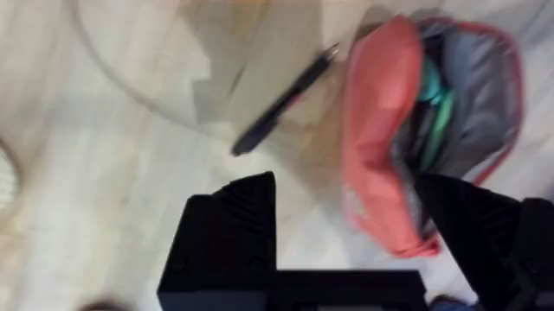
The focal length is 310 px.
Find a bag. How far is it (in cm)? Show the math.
Location: (466, 142)
Opposite edges: (424, 255), (437, 18)
Apparent size = √((437 - 424)² + (255 - 18)²) = 237 px
True size ≈ 19.9 cm
Distance = focal length · true size / apparent size = 310 · 19.9 / 237 = 26.0 cm
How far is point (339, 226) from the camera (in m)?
0.377
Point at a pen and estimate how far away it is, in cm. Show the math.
Location: (260, 129)
Opposite edges: (234, 155), (337, 49)
Apparent size = √((337 - 234)² + (155 - 49)²) = 148 px
True size ≈ 13.9 cm
Distance = focal length · true size / apparent size = 310 · 13.9 / 148 = 29.1 cm
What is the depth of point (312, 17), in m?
0.271
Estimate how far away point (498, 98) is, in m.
0.235
